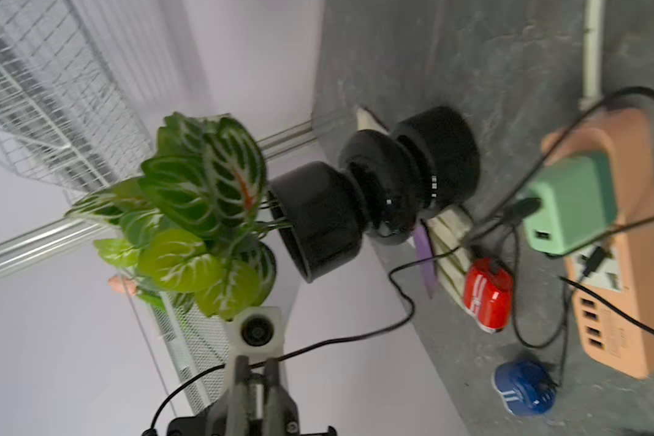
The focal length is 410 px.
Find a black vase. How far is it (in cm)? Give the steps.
Location: (404, 175)
Endpoints: (290, 224), (475, 146)
Size in the image = sqrt((475 - 290)**2 + (224 - 146)**2) = 201 px
Real size ~ 17.7 cm
Distance = focal length * real size / size in the image = 410 * 17.7 / 201 = 36.1 cm
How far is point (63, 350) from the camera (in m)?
0.685
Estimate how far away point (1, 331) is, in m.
0.674
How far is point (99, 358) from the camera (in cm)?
69.2
